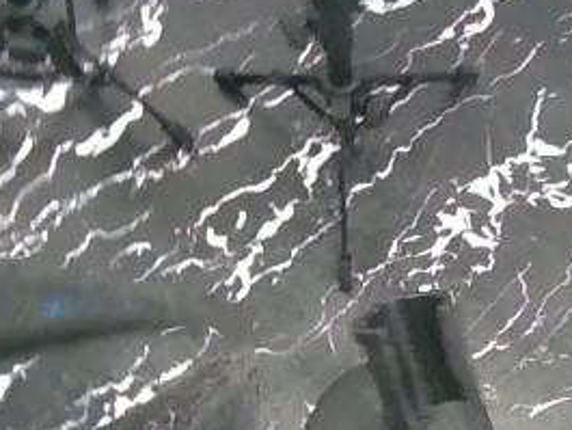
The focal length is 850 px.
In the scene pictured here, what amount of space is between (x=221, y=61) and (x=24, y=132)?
0.140 meters

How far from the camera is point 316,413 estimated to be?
20.05 inches

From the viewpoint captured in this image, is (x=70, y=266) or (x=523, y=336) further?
(x=70, y=266)

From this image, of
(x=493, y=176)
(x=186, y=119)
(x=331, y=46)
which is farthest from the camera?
(x=186, y=119)

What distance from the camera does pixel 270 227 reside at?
22.39 inches

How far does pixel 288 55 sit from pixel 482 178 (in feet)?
0.542

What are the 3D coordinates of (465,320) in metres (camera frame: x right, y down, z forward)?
(0.114, 0.067, 0.529)

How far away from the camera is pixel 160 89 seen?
0.618 m

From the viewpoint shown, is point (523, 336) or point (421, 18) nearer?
point (523, 336)

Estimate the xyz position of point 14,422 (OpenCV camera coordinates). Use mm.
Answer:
(-161, 125, 540)

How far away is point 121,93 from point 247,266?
6.18 inches

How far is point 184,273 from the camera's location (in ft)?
1.849

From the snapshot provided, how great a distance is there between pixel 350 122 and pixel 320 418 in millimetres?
197

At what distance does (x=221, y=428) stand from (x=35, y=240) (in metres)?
0.479

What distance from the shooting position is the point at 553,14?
0.607 meters

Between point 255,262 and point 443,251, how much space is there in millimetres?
122

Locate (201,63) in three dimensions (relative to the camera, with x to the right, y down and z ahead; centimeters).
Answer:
(-5.7, -10.6, 62.2)

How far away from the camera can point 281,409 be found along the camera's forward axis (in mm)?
523

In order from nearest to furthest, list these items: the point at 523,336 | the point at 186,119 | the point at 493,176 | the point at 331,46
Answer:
1. the point at 331,46
2. the point at 523,336
3. the point at 493,176
4. the point at 186,119

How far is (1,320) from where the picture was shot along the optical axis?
0.489ft

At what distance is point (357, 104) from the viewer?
58.4cm

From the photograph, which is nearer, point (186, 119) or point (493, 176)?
point (493, 176)

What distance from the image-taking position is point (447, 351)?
0.941ft
